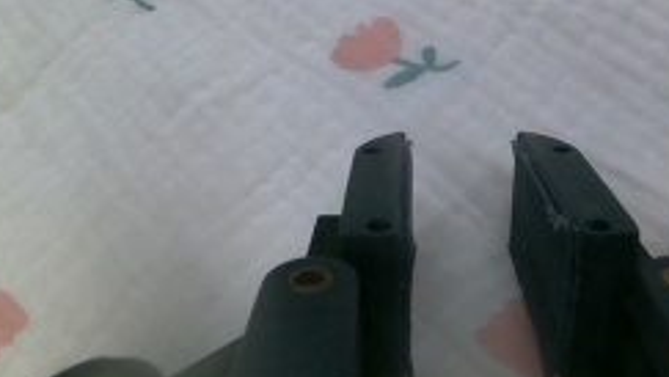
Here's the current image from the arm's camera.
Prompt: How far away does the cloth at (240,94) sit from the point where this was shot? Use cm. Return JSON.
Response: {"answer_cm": 14.6}

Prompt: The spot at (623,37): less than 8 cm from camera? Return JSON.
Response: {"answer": false}

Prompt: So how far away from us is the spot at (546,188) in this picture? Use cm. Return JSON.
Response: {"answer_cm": 7.8}

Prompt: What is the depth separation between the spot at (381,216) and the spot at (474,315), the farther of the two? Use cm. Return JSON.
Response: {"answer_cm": 3.1}

